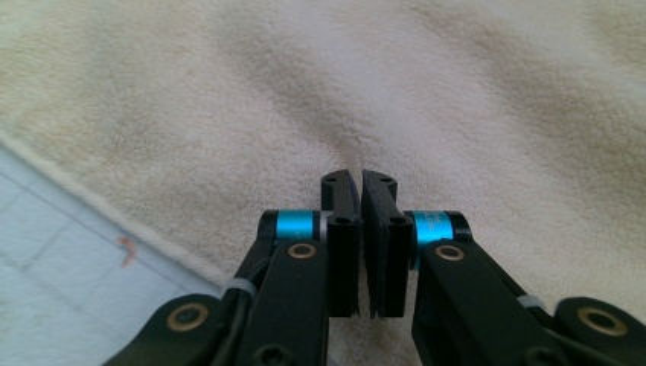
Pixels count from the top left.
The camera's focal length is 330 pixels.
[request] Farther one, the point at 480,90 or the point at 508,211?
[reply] The point at 480,90
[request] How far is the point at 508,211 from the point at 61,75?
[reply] Approximately 188 millimeters
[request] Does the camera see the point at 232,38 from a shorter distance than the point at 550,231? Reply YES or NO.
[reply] NO
